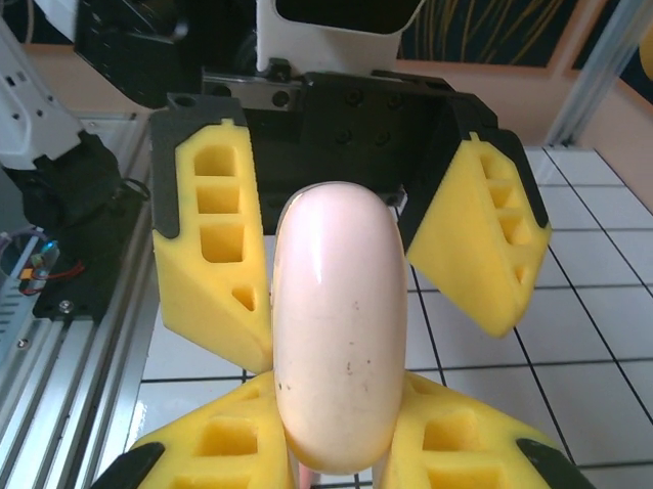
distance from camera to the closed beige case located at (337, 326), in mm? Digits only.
60

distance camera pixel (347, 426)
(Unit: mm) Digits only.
63

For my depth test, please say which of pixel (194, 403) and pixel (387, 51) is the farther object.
pixel (194, 403)

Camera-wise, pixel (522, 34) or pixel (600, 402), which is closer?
pixel (600, 402)

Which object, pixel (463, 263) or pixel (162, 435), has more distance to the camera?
pixel (463, 263)

